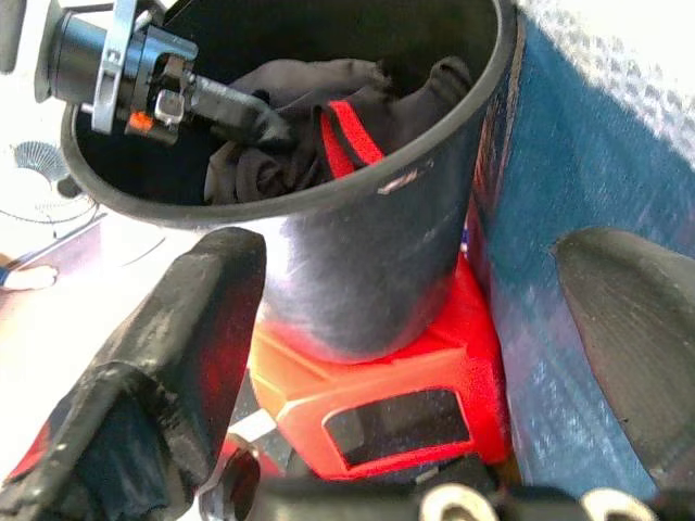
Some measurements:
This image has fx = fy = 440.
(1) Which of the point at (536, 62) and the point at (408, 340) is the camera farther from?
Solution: point at (408, 340)
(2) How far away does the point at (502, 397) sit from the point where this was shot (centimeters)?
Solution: 50.3
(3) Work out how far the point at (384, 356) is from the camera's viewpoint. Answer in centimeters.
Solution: 43.6
